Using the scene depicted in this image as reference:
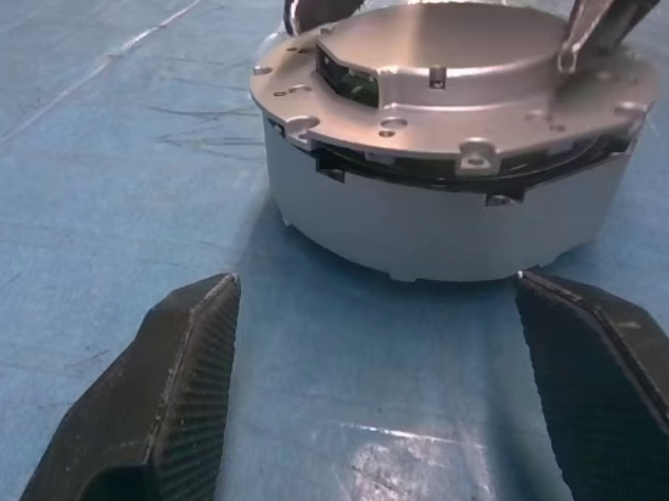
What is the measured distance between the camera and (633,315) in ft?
0.255

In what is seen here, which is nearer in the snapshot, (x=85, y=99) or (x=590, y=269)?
(x=590, y=269)

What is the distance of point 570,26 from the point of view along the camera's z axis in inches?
4.50

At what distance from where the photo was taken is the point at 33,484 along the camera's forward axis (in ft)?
0.196

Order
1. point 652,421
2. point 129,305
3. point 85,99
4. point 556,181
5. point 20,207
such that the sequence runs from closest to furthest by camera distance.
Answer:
point 652,421, point 556,181, point 129,305, point 20,207, point 85,99

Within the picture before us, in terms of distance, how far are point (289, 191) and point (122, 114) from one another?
0.347ft

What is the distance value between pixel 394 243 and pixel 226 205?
0.062 meters

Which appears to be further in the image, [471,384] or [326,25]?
[326,25]

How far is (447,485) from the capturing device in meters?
0.104

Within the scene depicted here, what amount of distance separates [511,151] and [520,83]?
2.0 cm

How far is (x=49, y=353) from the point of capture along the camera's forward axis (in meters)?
0.123

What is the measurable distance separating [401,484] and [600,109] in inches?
3.28

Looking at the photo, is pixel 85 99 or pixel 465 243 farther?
pixel 85 99

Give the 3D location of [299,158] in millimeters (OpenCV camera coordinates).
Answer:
(-8, -21, 125)

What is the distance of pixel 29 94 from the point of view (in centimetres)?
22.0

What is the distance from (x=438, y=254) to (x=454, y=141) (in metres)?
0.026

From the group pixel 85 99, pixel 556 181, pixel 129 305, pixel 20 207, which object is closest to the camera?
pixel 556 181

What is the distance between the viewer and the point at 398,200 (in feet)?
0.382

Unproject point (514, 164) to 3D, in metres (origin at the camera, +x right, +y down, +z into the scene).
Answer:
(0.036, -0.017, 0.113)

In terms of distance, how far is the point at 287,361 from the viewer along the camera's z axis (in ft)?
0.405

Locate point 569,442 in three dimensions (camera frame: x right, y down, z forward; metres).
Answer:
(0.038, 0.031, 0.092)

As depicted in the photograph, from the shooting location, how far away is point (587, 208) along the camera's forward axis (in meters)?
0.128

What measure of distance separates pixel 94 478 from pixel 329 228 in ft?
0.273
